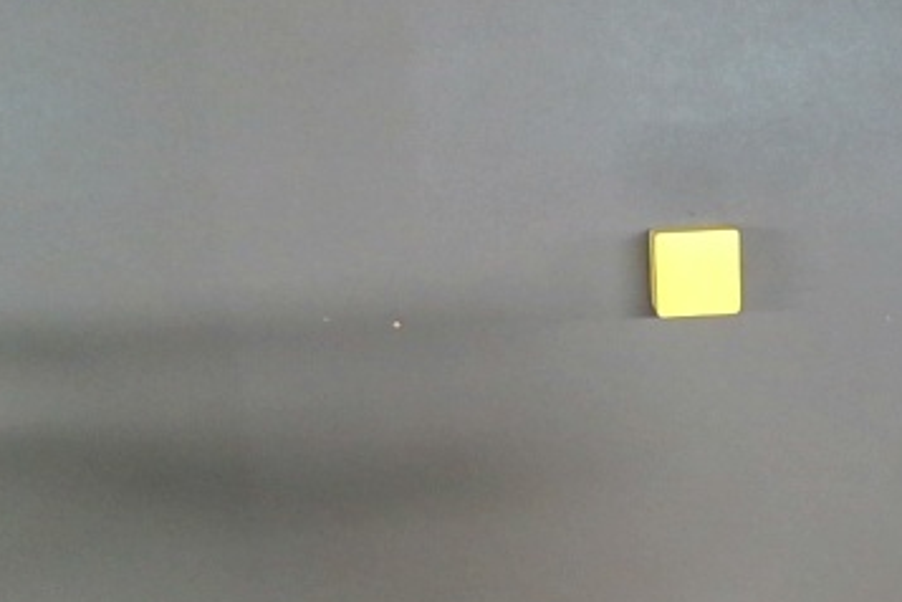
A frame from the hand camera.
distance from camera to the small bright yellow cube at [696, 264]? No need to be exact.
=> About 57 centimeters.
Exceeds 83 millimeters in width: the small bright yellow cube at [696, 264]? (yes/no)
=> No.
